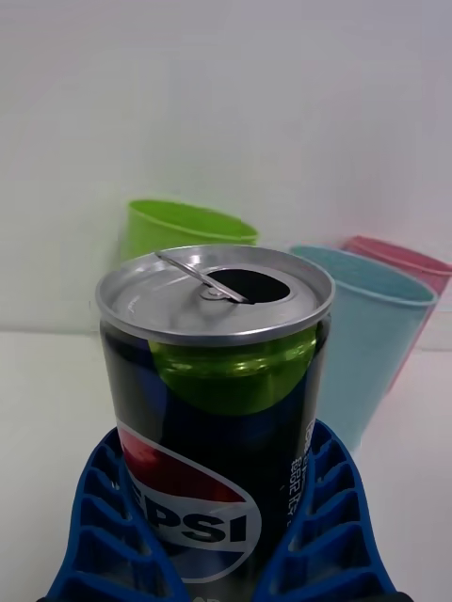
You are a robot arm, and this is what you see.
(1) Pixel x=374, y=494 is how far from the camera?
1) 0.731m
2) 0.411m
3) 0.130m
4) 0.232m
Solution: 2
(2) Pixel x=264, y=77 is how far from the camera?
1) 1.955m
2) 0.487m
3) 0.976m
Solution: 2
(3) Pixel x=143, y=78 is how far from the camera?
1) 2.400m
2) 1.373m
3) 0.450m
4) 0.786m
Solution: 3
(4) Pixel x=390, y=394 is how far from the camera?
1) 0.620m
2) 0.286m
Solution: 1
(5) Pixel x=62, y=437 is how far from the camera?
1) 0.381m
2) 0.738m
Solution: 1
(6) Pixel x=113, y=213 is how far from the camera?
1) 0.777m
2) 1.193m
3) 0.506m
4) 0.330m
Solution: 3
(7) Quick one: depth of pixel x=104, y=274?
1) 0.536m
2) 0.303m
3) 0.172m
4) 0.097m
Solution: 1
